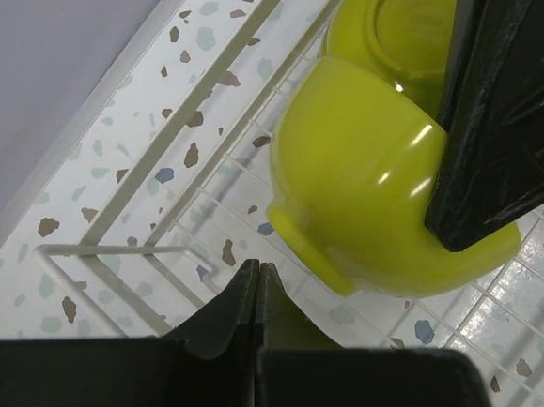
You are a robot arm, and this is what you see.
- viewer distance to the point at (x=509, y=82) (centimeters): 8.7
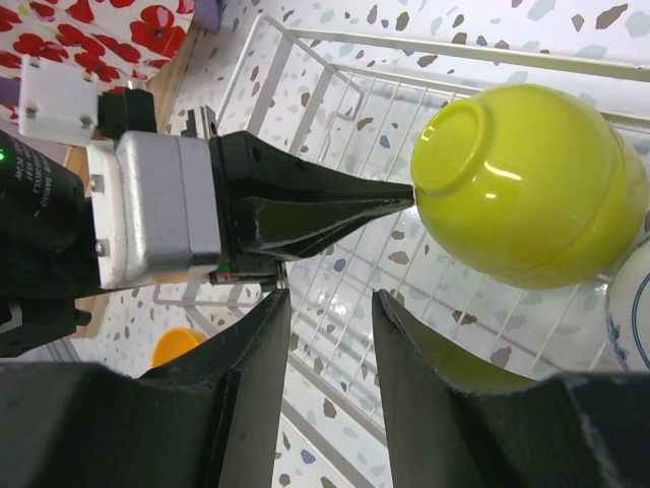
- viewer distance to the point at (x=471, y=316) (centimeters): 31.5
